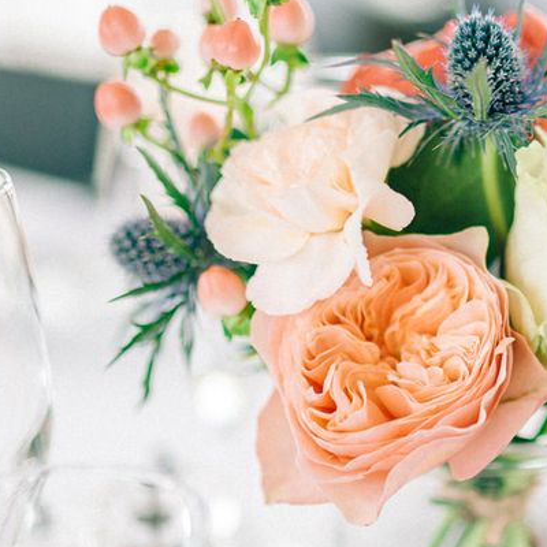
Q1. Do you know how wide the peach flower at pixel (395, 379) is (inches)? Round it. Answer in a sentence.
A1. The peach flower at pixel (395, 379) measures 3 inches across.

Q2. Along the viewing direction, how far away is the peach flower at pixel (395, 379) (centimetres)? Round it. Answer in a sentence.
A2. The peach flower at pixel (395, 379) has a depth from the camera of 50 centimetres.

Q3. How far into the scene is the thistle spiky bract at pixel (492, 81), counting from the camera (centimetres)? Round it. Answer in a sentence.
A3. The distance between the lens and the thistle spiky bract at pixel (492, 81) is 49 centimetres.

